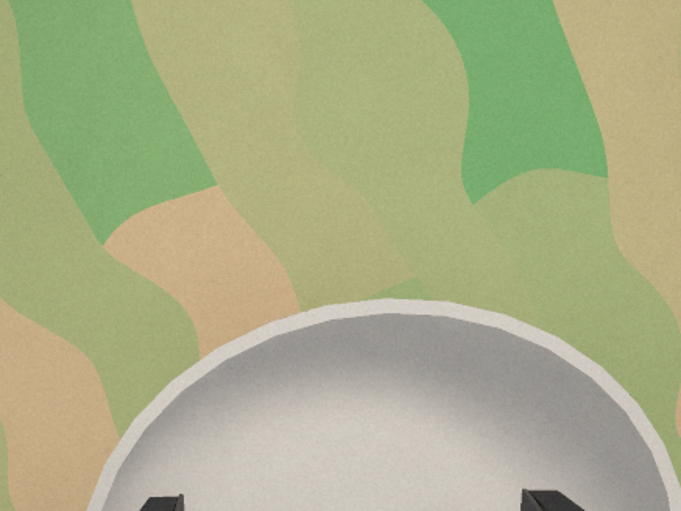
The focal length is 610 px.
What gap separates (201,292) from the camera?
15.7 centimetres

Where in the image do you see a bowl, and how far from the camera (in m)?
[382, 483], 0.170 m

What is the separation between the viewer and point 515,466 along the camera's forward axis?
0.554 feet

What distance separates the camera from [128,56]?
0.14m

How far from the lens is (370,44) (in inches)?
5.88

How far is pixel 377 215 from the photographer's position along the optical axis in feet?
0.52

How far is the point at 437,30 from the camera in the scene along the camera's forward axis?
15.1cm

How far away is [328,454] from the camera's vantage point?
0.17 metres

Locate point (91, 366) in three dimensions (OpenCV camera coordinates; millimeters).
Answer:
(-67, 30, 158)

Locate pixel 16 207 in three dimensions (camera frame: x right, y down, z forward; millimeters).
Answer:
(-81, -12, 147)

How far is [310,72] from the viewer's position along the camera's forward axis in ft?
0.49
